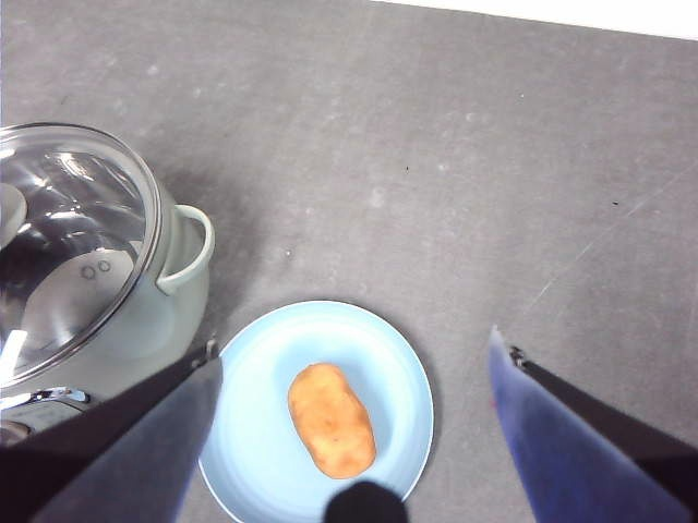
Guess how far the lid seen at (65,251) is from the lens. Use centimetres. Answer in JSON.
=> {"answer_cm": 48.8}
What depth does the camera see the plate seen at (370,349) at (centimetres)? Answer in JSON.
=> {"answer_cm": 45.7}
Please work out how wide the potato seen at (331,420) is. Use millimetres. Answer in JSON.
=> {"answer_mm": 54}
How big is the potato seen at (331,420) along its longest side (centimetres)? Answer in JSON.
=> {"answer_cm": 9.1}
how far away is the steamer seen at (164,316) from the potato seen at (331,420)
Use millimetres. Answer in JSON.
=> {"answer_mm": 152}
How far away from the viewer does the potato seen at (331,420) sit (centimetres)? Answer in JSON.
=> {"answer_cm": 38.0}
